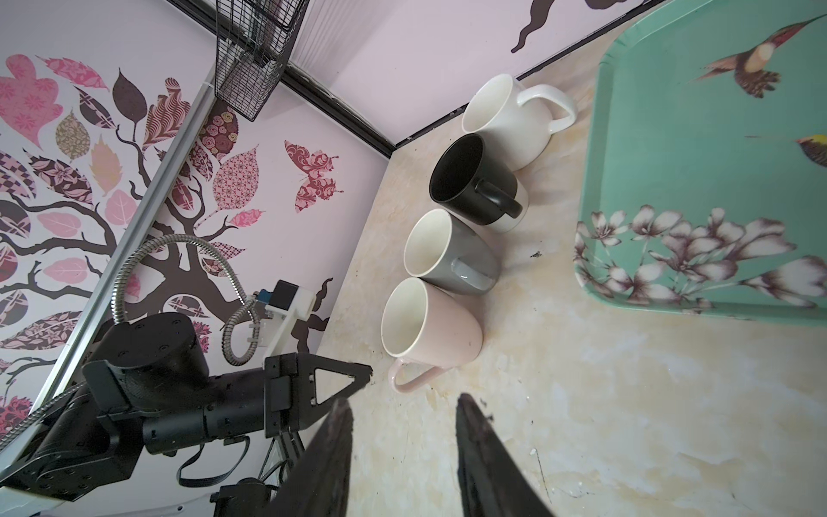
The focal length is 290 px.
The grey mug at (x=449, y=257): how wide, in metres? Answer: About 0.071 m.
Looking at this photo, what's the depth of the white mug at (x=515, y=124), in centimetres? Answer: 35.0 cm or so.
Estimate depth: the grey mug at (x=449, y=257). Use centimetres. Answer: Around 30.3 cm.
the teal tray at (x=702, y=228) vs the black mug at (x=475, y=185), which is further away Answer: The black mug is further away.
